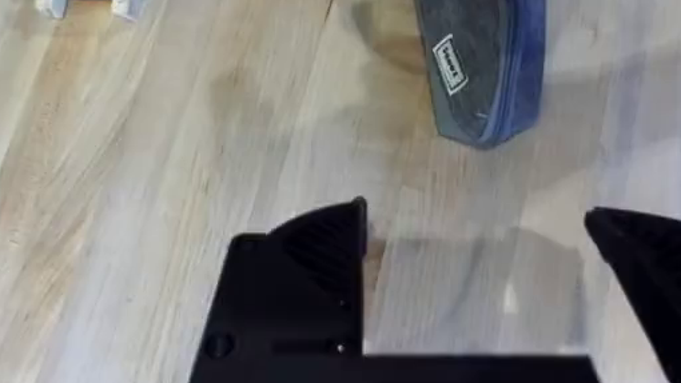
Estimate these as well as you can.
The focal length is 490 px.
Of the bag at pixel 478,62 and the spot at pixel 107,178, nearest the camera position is the bag at pixel 478,62.
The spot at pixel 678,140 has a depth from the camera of 13.5 in.
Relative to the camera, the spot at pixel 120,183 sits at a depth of 15.5 in.
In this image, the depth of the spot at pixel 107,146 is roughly 15.8 in.
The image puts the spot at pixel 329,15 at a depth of 15.7 in.
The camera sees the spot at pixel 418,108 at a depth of 14.7 in.
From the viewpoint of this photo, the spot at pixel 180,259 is 14.8 in away.
